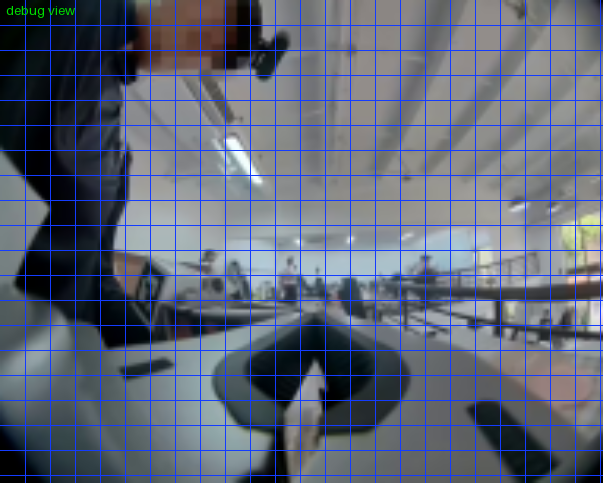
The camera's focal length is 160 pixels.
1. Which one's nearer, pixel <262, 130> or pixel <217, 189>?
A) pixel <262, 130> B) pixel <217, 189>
A
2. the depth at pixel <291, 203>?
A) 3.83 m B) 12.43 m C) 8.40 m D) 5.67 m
A
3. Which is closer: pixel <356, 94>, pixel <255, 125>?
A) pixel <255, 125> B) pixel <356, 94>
B
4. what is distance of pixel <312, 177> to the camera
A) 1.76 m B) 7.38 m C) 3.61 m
C
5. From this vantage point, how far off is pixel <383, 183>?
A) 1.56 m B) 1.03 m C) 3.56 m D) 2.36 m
C
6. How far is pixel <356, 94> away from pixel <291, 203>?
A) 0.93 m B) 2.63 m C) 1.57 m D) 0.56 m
B
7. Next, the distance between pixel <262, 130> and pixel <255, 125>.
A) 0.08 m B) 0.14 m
B
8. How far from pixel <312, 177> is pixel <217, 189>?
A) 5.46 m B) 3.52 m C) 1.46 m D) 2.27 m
D
